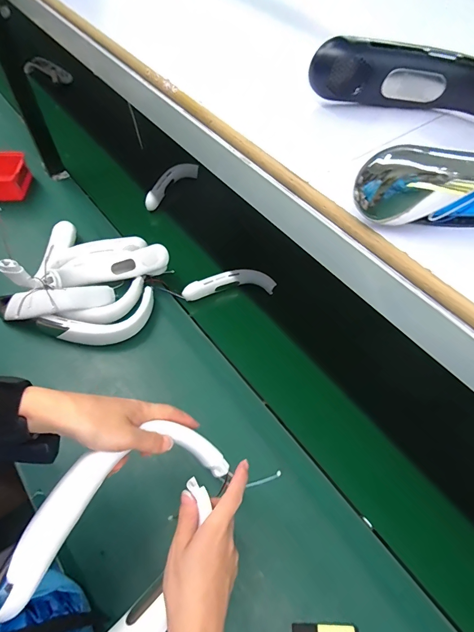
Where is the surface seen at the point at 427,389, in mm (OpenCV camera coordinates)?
(425, 164, 768)

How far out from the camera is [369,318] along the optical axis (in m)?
0.831

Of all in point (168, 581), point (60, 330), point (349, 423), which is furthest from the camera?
point (349, 423)

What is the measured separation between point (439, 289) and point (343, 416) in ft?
2.214

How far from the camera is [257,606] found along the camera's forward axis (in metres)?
0.484

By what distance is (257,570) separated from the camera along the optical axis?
515 millimetres

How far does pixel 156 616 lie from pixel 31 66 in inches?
63.90

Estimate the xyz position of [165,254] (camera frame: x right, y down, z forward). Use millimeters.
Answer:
(-147, -127, 710)

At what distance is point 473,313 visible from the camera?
21.4cm

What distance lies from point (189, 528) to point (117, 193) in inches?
34.50

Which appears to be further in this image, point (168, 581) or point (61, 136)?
point (61, 136)

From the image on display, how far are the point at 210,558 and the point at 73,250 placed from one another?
0.681 m

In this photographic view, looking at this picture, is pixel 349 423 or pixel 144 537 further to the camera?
pixel 349 423

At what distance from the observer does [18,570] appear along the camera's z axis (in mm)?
273

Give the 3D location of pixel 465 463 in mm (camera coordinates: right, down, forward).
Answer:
(446, 289, 674)

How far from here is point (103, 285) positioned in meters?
0.726

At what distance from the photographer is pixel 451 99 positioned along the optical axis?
333mm

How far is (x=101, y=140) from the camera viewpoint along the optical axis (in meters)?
1.538

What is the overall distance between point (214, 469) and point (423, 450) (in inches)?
21.96

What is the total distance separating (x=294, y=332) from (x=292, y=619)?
21.81 inches

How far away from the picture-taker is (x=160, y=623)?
1.033 ft

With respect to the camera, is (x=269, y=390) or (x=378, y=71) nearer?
(x=378, y=71)

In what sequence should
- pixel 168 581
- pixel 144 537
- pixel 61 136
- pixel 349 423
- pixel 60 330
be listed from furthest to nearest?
pixel 61 136 → pixel 349 423 → pixel 60 330 → pixel 144 537 → pixel 168 581
